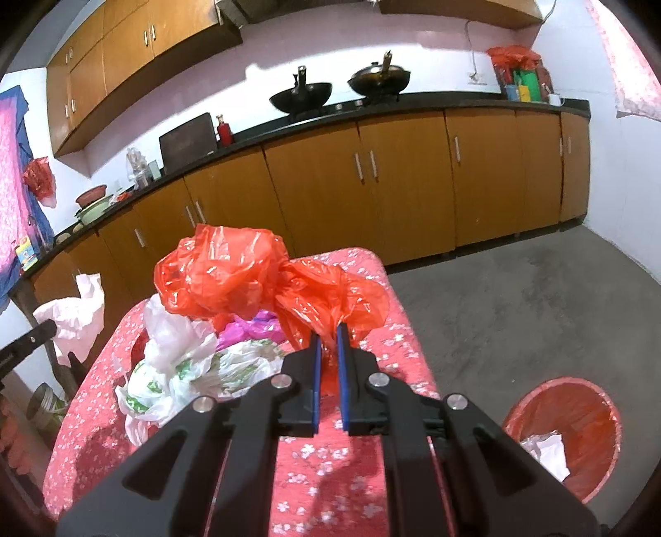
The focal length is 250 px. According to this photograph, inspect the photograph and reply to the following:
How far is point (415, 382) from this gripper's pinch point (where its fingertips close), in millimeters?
118

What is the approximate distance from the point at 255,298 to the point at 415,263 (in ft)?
4.006

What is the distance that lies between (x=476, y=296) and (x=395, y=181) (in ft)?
1.910

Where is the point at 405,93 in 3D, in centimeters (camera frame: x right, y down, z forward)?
(46.0, -106.3, 120.1)

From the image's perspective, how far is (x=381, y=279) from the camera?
0.350m

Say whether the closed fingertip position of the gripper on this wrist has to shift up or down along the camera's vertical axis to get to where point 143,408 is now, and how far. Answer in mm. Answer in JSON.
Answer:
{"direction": "down", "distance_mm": 91}

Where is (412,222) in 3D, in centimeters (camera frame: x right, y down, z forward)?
(36.6, -20.8, 106.0)

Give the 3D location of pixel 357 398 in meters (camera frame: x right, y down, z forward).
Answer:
(0.009, 0.039, 0.070)

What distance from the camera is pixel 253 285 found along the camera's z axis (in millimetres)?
106

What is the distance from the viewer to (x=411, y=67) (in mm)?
1115

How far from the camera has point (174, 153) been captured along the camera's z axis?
4.245 feet

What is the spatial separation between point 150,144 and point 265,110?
0.873 meters

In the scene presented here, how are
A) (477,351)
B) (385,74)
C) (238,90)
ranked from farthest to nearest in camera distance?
1. (238,90)
2. (385,74)
3. (477,351)

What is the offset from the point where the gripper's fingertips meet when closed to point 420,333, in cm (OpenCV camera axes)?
(33.0, 19.4, 73.0)

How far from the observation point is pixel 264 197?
990 millimetres

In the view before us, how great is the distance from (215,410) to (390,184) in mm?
1033

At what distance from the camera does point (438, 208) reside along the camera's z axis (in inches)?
40.37

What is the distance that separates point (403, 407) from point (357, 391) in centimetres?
1.6

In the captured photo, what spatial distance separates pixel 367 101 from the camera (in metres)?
1.016

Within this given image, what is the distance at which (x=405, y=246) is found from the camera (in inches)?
44.12

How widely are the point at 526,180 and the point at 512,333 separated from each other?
793 mm

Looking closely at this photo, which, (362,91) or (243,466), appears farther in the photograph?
(362,91)

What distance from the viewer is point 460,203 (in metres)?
1.010

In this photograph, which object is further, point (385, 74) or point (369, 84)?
point (369, 84)

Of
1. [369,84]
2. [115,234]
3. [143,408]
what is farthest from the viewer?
[115,234]

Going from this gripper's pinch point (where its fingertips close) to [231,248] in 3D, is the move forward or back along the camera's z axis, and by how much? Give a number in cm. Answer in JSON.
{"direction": "back", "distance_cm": 2.3}

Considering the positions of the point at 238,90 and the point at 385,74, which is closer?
the point at 385,74
